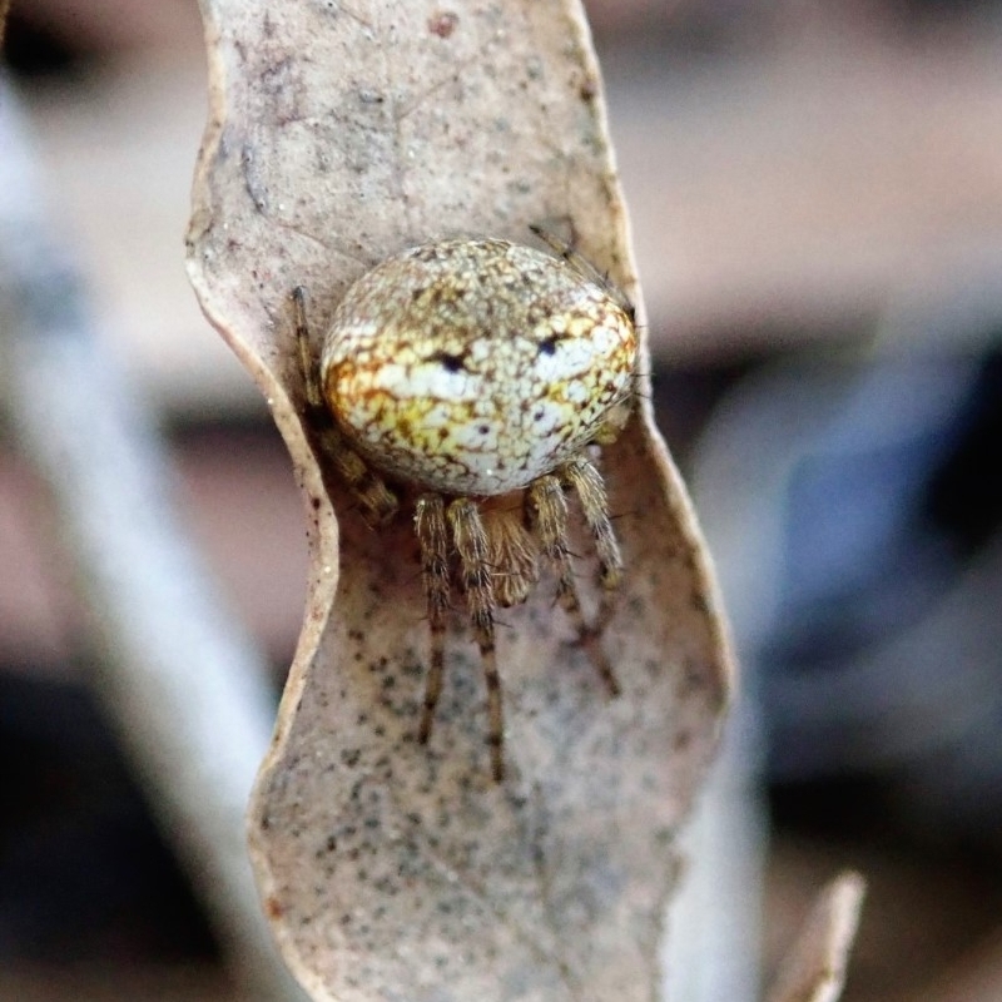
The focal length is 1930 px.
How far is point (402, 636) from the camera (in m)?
0.040
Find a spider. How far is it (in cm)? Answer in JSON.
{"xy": [480, 426], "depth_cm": 4.3}
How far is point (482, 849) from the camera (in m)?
0.040
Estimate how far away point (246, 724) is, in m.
0.057
